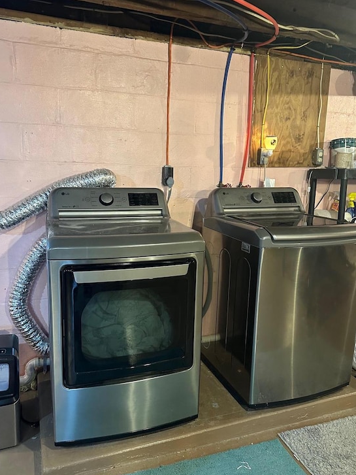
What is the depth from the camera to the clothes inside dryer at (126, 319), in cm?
151.3
